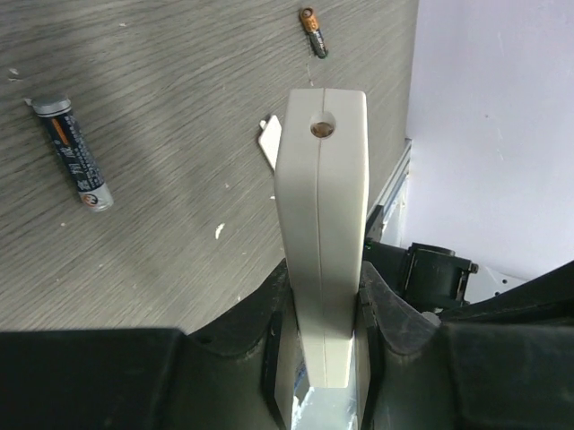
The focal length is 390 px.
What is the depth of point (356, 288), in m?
0.110
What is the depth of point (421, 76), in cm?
65.9
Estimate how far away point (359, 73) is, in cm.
40.3
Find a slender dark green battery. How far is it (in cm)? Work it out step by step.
Location: (54, 111)
Opposite edges: (47, 97), (106, 208)
Span in pixels = sqrt((106 - 47)**2 + (208 - 97)**2) = 126 px
Physical span ~ 4.2 cm
Distance from the camera = focal length * physical span / span in pixels = 390 * 4.2 / 126 = 13.0 cm
